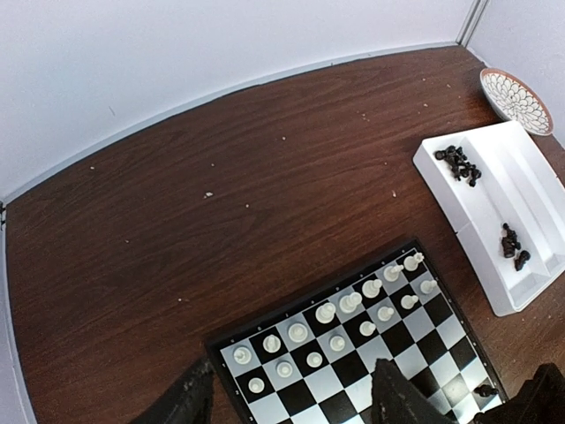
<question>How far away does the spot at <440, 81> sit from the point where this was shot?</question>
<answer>I'd say 52.3 centimeters.</answer>
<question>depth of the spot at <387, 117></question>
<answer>The spot at <387, 117> sits about 45.9 centimeters away.</answer>
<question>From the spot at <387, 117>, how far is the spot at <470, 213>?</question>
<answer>It comes to 20.5 centimeters.</answer>
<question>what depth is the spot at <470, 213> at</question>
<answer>Estimated at 38.2 centimeters.</answer>
